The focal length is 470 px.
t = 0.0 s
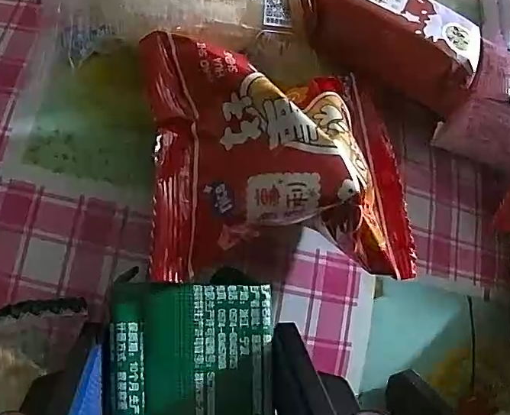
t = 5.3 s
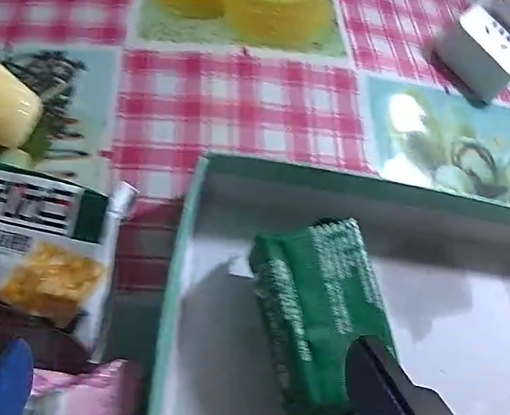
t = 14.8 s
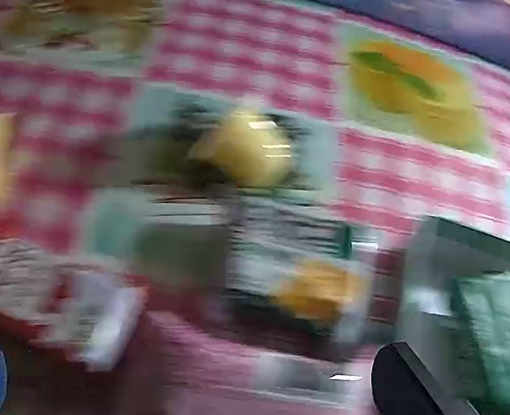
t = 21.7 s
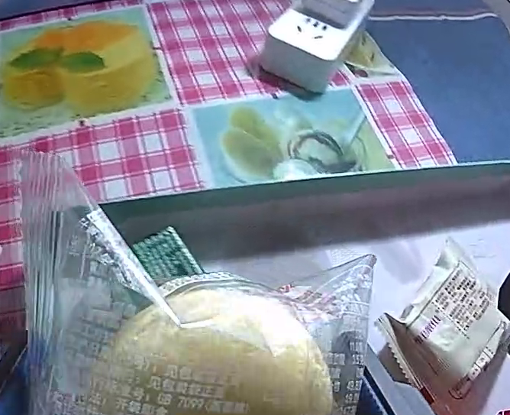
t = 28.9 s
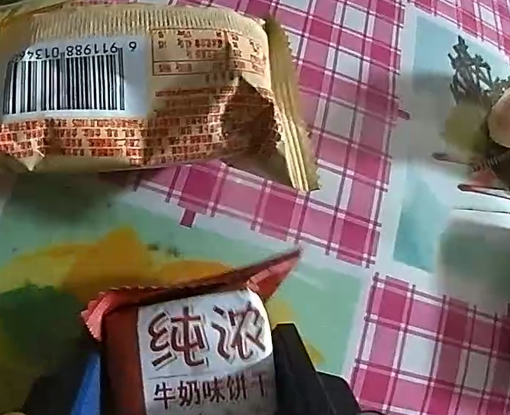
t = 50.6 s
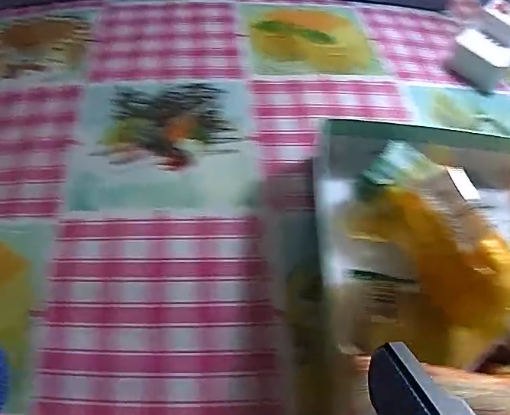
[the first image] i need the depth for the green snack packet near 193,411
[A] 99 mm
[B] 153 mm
A
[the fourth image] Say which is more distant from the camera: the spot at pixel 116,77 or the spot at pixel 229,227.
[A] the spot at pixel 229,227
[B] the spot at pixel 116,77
B
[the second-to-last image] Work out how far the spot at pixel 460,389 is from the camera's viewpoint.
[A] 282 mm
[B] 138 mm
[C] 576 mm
B
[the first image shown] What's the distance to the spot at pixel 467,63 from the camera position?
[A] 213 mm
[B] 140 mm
B
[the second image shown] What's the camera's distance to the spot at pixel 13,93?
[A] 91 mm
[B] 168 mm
B
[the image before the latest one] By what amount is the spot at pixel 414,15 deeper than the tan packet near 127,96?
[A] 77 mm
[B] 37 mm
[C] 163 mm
A
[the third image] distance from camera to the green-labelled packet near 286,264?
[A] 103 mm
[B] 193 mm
B
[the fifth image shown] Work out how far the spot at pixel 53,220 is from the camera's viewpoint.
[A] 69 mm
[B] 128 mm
B
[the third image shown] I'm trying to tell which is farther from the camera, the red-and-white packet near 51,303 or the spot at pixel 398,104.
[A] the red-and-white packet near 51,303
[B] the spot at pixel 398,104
B
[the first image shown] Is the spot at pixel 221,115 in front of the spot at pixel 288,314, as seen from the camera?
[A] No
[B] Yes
B
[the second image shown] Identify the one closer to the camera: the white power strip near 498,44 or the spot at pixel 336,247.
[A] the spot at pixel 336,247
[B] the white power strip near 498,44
A
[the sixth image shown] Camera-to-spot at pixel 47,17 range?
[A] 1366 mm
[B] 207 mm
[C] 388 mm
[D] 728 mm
C
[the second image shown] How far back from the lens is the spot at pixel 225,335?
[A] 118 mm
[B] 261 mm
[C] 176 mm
C
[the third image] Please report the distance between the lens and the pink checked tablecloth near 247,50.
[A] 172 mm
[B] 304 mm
B
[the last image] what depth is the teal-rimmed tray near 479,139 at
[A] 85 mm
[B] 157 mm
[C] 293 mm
C
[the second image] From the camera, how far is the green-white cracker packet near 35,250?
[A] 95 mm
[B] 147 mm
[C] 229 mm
B
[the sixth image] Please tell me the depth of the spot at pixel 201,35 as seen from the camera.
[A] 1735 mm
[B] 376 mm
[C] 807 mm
B
